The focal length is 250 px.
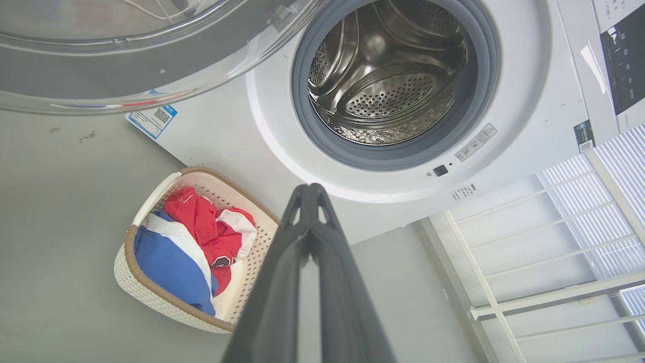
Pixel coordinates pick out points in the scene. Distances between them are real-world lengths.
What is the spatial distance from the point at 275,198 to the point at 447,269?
5.724 ft

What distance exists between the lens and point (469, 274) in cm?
180.3

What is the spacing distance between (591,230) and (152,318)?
85.50 inches

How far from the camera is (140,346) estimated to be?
15.86 inches

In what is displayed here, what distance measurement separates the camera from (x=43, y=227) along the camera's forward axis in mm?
375

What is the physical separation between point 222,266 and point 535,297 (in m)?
1.998

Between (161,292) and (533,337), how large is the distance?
2183 millimetres

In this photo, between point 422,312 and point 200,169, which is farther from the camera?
point 422,312

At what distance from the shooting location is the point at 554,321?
147.1 cm

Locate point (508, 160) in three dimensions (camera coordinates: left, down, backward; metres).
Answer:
(-0.356, -0.027, -0.462)

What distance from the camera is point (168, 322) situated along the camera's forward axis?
44.8 centimetres

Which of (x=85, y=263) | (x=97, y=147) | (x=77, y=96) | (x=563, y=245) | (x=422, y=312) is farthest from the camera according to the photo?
(x=563, y=245)

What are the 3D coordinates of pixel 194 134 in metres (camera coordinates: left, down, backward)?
(0.268, -0.086, -0.526)

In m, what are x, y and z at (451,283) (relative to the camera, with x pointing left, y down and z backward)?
(-0.953, 0.792, -1.779)

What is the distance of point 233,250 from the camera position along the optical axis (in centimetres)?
52.5

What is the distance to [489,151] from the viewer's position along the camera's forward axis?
472 millimetres

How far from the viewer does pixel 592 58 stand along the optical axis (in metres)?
0.349

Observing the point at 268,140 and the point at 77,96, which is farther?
the point at 268,140

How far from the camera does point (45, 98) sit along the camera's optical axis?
0.606ft

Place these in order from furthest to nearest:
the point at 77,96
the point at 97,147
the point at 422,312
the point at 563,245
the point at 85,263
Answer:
the point at 563,245
the point at 422,312
the point at 97,147
the point at 85,263
the point at 77,96

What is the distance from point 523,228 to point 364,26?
1.738 metres

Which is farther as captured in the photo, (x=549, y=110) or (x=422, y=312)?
(x=422, y=312)

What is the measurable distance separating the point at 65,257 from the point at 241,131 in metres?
0.355
